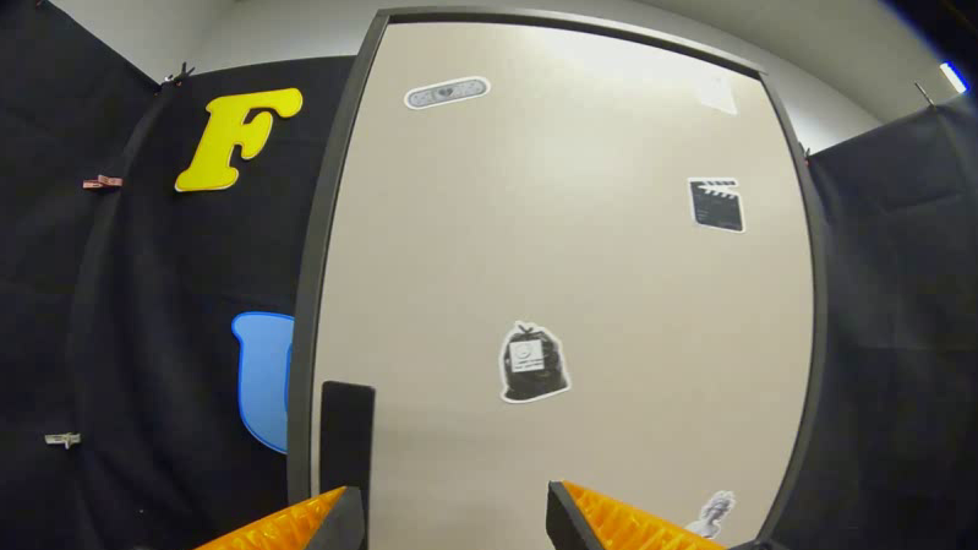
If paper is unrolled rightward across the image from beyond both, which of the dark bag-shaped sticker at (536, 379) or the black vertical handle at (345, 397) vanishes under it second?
the dark bag-shaped sticker

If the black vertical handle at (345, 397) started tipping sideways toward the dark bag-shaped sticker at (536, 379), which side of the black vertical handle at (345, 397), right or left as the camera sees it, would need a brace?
right

